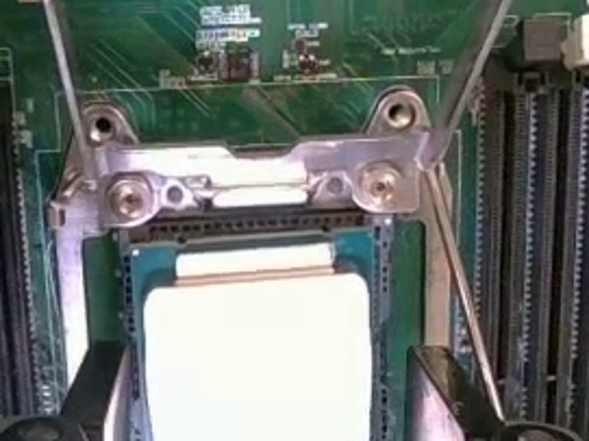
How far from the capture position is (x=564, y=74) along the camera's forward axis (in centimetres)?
15.3

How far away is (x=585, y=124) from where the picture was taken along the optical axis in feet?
0.545

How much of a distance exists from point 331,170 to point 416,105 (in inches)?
0.85

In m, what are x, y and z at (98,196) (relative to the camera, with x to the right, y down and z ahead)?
(-0.035, -0.004, 0.153)

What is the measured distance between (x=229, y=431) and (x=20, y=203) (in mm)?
60

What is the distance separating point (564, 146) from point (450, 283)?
3.4 centimetres

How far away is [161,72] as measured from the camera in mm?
154

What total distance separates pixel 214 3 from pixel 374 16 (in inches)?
1.17

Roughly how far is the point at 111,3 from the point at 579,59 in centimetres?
8.1

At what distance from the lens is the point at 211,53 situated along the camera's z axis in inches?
6.07

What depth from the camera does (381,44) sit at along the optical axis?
15.8cm

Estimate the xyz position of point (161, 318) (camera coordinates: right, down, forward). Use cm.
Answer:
(-2.5, 1.8, 16.0)

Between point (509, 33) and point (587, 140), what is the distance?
2.5cm

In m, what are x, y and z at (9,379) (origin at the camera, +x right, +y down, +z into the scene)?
(-0.056, 0.031, 0.166)

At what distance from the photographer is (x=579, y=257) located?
17.5 centimetres

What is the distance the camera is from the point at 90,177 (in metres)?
0.145

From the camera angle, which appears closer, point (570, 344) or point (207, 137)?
point (207, 137)

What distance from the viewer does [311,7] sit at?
15.4 centimetres

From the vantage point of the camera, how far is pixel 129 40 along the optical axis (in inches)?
5.95
